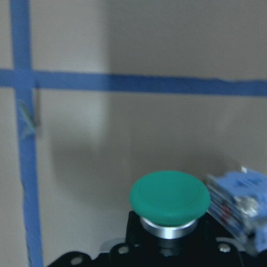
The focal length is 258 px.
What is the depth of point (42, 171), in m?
0.176
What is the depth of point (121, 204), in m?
0.185
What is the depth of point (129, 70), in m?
0.162
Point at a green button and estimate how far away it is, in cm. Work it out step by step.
Pixel: (170, 197)
Endpoints: (129, 198), (209, 198)
Size in the image = 209 - 129 = 80 px
Actual size ≈ 4.0 cm
Distance = focal length · actual size / size in the image = 258 · 4.0 / 80 = 12.9 cm
